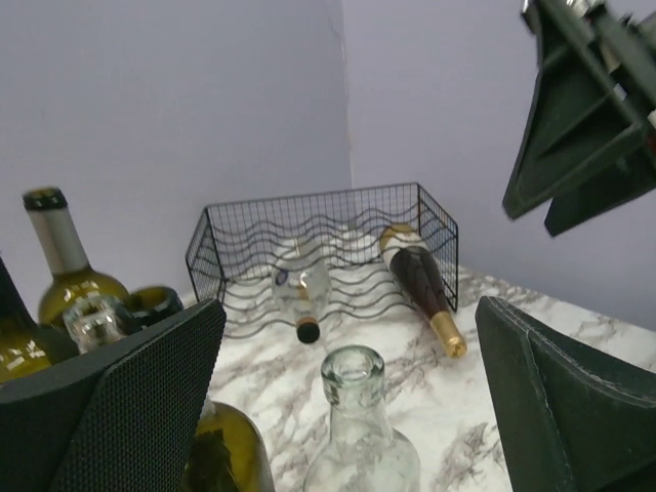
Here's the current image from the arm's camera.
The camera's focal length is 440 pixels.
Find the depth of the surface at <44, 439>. 7.0cm
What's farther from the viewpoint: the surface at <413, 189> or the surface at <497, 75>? the surface at <413, 189>
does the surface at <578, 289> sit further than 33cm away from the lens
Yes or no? yes
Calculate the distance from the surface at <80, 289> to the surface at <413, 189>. 63.5cm
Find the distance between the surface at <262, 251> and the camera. 88.2cm
